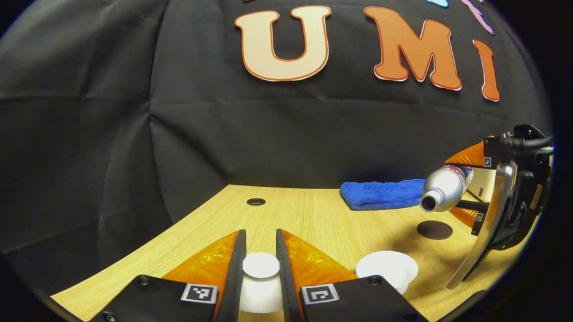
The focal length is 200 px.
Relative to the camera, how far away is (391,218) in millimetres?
434

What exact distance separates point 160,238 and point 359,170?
1.988 ft

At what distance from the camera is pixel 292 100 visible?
580 mm

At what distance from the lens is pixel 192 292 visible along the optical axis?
56 millimetres

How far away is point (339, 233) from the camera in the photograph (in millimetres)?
394

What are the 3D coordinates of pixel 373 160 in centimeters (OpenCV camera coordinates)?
(29.2, 0.1, 61.1)

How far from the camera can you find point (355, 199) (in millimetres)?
531

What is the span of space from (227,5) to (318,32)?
368 mm

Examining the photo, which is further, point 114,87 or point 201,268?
point 114,87

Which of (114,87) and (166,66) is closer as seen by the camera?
(114,87)

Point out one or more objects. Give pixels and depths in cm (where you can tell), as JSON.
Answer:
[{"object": "dark round coaster", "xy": [435, 229]}, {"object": "water bottle", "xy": [443, 187]}, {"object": "white teacup lid", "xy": [260, 265], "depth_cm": 9.8}, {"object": "open white teacup", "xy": [387, 268]}, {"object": "wooden table", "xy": [306, 221], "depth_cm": 45.7}, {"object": "folded blue towel", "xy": [385, 194], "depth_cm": 54.6}]

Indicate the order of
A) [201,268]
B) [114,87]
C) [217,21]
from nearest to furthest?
[201,268]
[114,87]
[217,21]

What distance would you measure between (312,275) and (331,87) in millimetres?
577

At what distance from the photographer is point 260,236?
38.1cm

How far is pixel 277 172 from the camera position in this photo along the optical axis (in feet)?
2.184

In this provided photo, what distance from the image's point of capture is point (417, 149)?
56.1 cm

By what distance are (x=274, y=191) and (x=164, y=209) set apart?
444mm

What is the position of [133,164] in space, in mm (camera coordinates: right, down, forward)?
(-480, 18, 482)
